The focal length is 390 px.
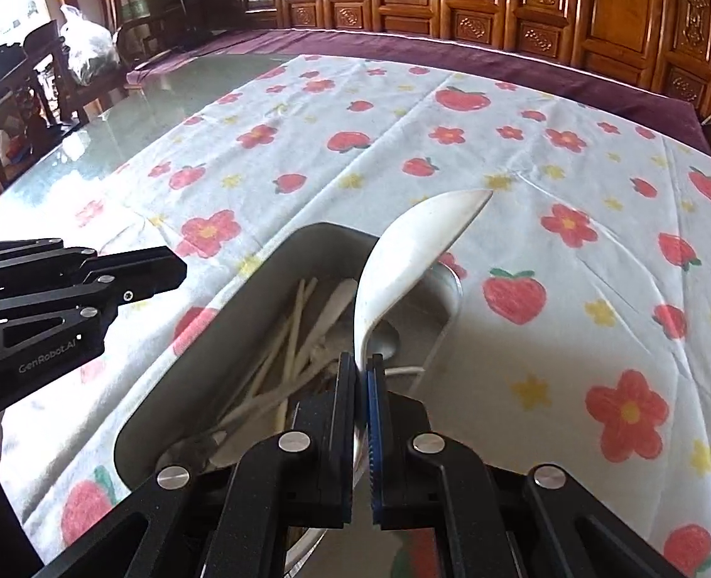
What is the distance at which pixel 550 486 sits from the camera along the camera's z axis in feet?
0.20

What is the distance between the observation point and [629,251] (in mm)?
286

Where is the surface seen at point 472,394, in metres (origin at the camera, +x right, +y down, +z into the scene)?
(0.073, 0.067, 0.230)

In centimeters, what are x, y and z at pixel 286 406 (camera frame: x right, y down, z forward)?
(-4.4, 7.5, 23.6)

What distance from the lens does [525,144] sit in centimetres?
40.2

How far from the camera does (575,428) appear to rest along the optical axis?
204 millimetres

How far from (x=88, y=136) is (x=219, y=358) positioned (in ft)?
2.23

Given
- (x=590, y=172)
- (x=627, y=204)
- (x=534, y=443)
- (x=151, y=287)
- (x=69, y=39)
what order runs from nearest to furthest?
(x=151, y=287)
(x=534, y=443)
(x=627, y=204)
(x=590, y=172)
(x=69, y=39)

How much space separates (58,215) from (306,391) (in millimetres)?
459

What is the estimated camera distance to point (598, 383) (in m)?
0.22

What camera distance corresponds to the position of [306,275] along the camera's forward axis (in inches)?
11.24

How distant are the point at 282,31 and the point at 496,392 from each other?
1.57m

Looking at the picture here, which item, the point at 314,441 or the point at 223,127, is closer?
the point at 314,441

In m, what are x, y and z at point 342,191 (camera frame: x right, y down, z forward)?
(-0.013, -0.094, 0.368)

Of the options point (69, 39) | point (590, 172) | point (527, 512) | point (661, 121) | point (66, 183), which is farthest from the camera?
point (69, 39)

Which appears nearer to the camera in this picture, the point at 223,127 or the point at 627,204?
the point at 627,204

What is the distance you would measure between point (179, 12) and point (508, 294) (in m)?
1.87

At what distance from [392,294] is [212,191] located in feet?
1.12

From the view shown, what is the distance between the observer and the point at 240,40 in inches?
50.72

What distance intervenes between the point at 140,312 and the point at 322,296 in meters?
0.16

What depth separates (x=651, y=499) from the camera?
6.36 inches

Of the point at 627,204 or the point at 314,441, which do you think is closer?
the point at 314,441

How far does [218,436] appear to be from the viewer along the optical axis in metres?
0.23
